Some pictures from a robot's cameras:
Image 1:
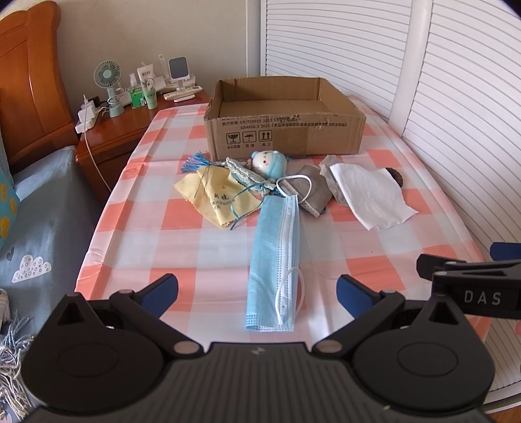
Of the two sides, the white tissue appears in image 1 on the right.
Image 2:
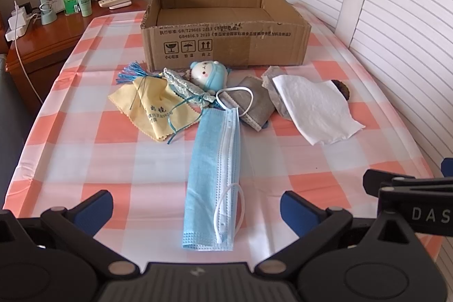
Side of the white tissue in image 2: right.
